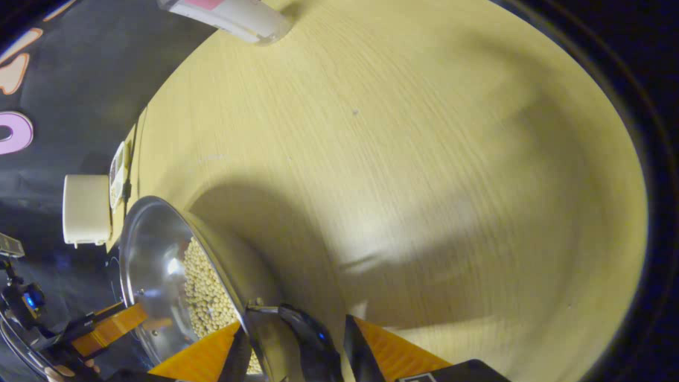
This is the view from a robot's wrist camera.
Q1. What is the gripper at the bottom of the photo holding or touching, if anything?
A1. The rim of a metal pot

Q2. Please tell me the depth of the pot @ (153,272) as seen from the camera. (in mm) No need to be exact.
A2. 219

Q3. Give the 3D distance separating the wooden table @ (411,176) and the spot at (148,181). (in mm) No need to be exact.
A3. 413

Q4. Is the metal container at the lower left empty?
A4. No

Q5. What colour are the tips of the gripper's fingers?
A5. Orange

Q6. Which is further into the scene, the spot at (253,109) or the wooden table @ (411,176)?
A6. spot at (253,109)

Q7. Measure how far the pot @ (153,272) and the spot at (153,304) are from each other. (in mm) No need to be exact.
A7. 56

